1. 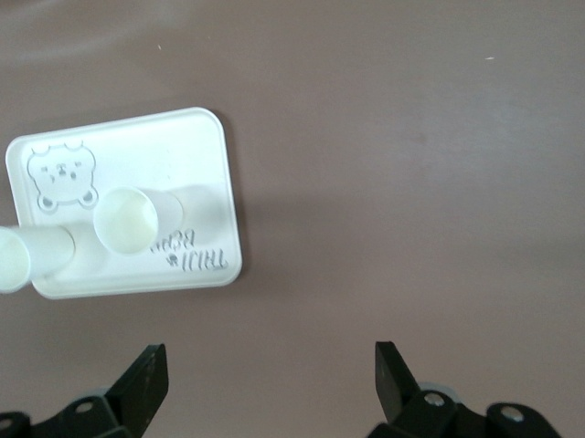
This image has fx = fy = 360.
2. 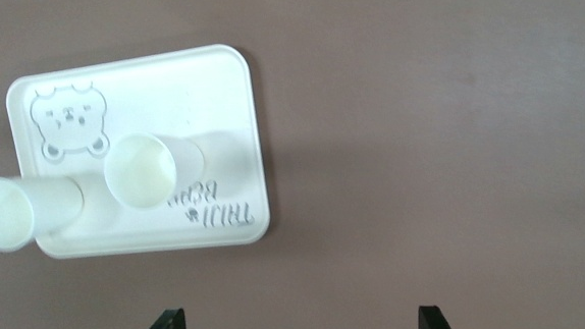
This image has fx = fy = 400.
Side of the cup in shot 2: left.
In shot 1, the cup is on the left.
